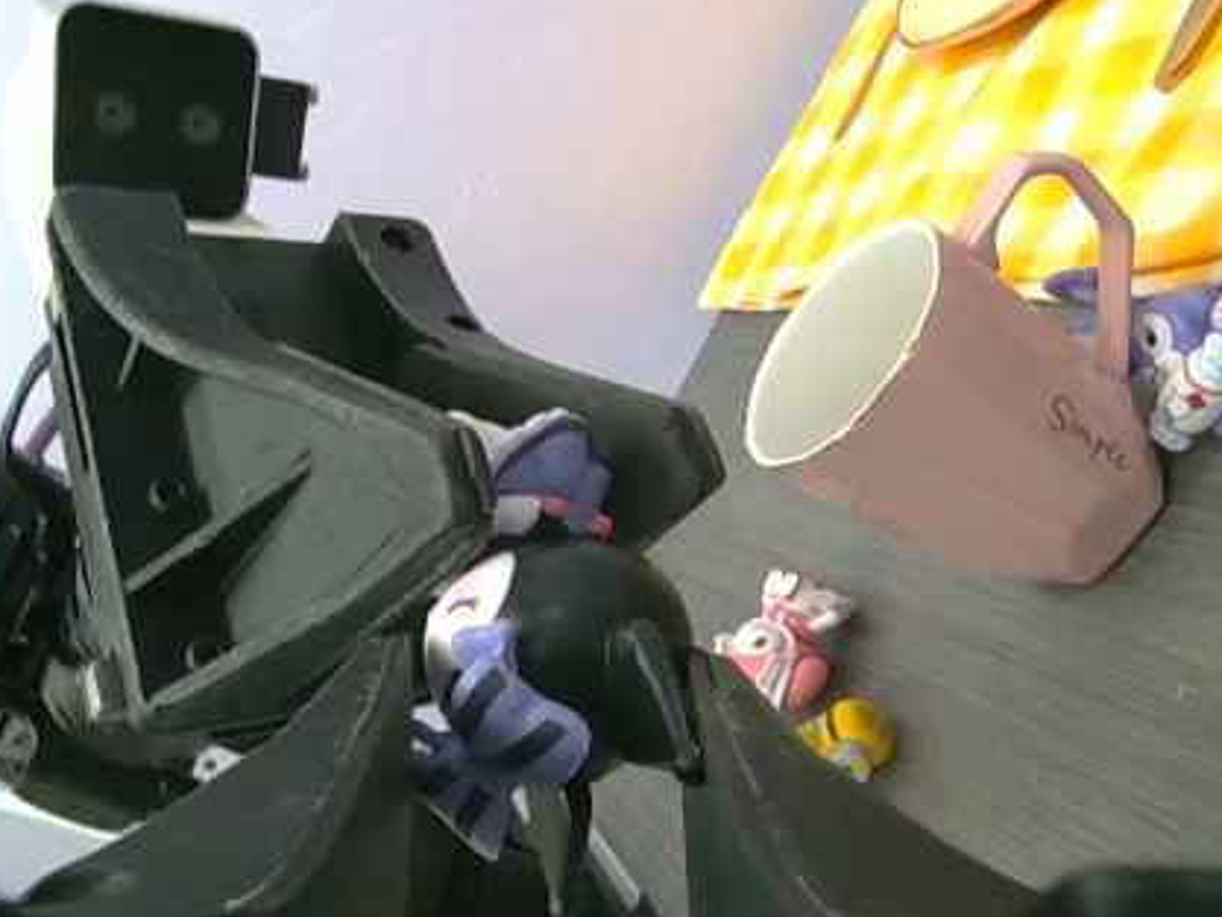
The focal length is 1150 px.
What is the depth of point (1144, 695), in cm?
32.3
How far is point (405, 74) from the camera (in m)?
0.726
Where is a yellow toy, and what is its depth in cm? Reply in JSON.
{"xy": [851, 730], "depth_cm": 39.8}
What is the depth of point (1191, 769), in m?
0.300
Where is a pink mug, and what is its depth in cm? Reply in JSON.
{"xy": [930, 402], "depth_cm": 30.5}
